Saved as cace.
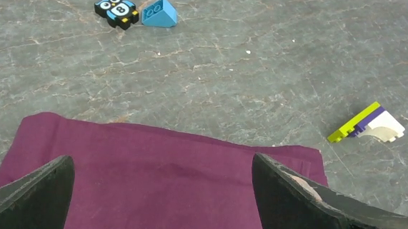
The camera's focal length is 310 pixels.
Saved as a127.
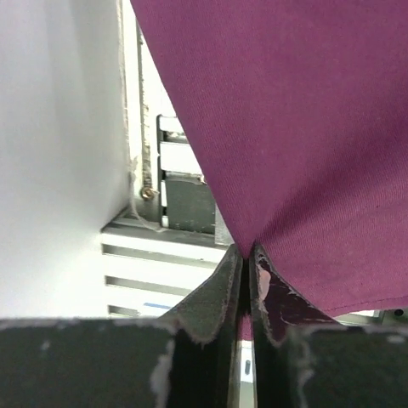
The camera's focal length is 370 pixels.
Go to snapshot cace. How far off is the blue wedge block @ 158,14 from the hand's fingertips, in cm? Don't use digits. forty-two centimetres
